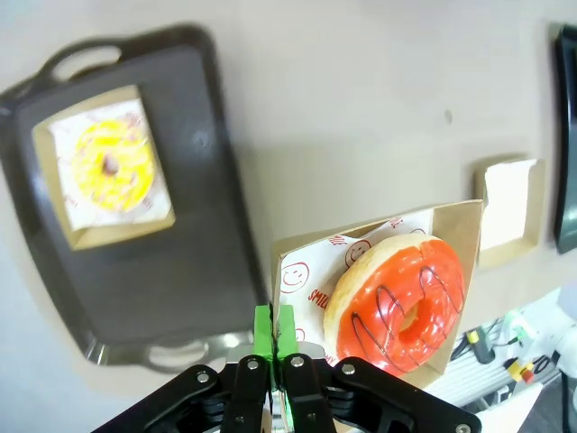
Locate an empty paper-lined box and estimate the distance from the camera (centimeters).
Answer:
(509, 207), 40.4 centimeters

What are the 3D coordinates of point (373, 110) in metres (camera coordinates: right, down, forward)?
(0.102, -0.126, 0.342)

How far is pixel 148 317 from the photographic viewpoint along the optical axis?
1.288ft

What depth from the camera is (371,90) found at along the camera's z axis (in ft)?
1.095

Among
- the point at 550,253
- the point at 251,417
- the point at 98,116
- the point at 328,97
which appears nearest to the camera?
the point at 251,417

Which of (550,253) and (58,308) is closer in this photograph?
(58,308)

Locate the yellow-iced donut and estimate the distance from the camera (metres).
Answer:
(113, 166), 0.294 metres

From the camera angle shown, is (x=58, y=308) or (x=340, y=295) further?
(x=58, y=308)

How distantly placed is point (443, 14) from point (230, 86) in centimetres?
27.4

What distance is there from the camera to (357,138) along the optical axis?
1.150 feet

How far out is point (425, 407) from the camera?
0.074 m

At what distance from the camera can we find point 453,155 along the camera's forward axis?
37.1 centimetres

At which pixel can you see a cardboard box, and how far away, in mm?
(302, 271), 158 mm

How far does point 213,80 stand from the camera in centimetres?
30.9

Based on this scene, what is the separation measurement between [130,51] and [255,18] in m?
0.135

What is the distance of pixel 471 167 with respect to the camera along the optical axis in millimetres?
379

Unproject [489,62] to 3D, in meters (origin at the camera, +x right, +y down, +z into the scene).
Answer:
(0.271, -0.210, 0.332)

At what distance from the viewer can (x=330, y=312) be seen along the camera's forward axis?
0.166m

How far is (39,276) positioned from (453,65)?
60.6 centimetres

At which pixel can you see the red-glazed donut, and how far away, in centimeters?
[401,302], 16.6 centimeters

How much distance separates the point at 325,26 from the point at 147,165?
0.773ft
